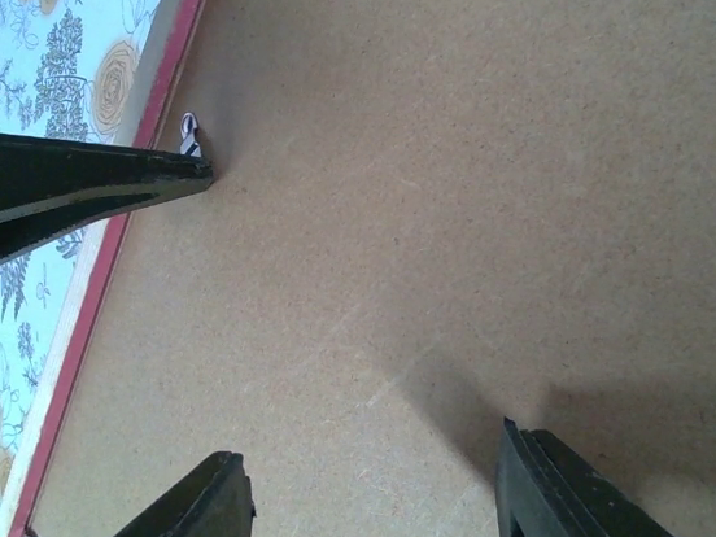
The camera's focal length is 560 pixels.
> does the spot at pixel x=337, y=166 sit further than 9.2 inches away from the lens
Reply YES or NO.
NO
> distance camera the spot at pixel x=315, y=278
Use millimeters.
The camera is 134 millimeters from the spot at pixel x=315, y=278.
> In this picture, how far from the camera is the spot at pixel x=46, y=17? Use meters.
The spot at pixel x=46, y=17 sits about 0.293 meters away.
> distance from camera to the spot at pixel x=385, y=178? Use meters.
Estimated at 0.122 meters.
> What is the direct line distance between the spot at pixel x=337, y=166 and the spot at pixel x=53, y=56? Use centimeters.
The distance is about 22.5 centimeters.
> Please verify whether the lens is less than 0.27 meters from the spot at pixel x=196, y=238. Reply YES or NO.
YES
